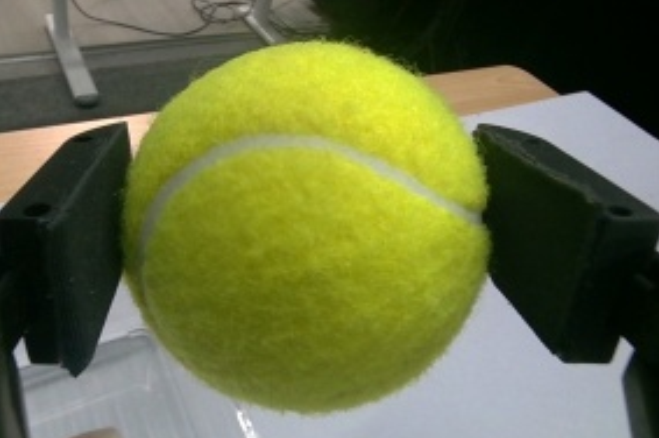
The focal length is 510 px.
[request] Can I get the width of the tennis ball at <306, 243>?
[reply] 2.6 in
